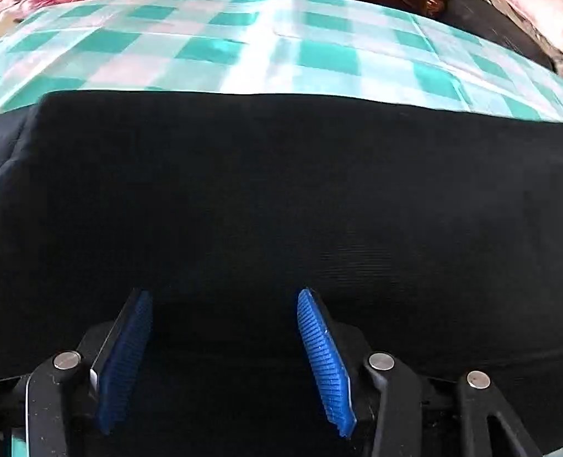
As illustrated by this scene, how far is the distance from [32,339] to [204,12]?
0.408m

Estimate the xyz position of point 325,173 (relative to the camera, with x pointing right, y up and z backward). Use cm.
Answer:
(2.0, 2.5, -15.4)

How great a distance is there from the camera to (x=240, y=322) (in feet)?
0.383

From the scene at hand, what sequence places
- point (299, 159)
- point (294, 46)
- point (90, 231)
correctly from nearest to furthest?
point (90, 231) → point (299, 159) → point (294, 46)

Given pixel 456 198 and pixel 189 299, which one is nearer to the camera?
pixel 189 299

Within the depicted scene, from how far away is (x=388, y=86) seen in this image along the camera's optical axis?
260 millimetres

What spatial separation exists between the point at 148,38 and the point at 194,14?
0.101 m

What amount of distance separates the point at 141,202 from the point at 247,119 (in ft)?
0.221

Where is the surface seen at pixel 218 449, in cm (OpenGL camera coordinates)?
(-1.8, -7.3, -9.3)

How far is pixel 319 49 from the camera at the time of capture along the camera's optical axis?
290 millimetres

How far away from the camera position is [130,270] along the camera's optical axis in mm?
120

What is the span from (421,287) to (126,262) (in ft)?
0.387

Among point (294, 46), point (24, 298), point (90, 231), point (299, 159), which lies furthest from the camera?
point (294, 46)

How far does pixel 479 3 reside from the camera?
735mm

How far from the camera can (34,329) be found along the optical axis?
0.316ft

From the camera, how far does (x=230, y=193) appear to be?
0.141m

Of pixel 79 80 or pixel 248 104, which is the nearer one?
pixel 248 104

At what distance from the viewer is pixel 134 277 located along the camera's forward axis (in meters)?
0.119

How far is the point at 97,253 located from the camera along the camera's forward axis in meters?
0.117

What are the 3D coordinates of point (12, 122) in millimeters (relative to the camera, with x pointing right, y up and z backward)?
(-143, 57, -135)

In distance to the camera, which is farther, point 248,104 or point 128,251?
point 248,104

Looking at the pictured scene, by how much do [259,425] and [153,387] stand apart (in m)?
0.038

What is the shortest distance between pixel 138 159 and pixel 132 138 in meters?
0.014
